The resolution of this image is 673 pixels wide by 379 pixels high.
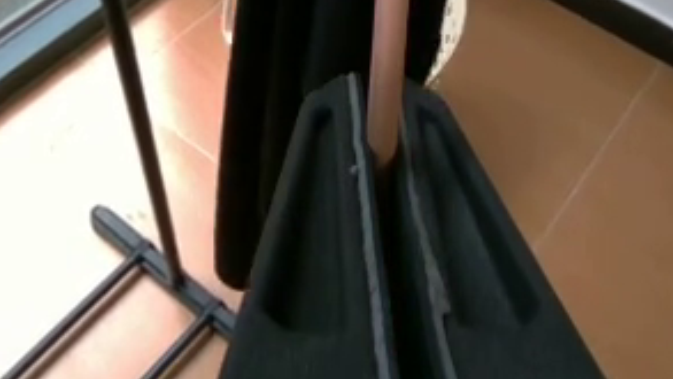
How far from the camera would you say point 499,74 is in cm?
149.8

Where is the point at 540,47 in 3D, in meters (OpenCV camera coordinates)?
(0.421, -0.298, 1.548)

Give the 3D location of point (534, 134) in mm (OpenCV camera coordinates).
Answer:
(373, -108, 1433)

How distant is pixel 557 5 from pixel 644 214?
0.518 metres

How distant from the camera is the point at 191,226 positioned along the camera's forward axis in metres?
1.273

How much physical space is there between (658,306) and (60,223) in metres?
1.001

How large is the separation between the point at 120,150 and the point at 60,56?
23.8cm

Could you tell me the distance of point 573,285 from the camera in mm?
1282

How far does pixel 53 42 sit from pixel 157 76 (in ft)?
0.648

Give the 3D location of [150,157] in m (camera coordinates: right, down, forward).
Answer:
(-0.221, -0.040, 0.882)

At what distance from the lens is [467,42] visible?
5.025 ft

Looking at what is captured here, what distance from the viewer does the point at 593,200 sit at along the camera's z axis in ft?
4.508

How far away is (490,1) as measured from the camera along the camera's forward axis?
159.8 cm

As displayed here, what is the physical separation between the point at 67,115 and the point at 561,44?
994mm

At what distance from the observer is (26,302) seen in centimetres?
116.1

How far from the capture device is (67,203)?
125.6 cm

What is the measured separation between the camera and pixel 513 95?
1474mm
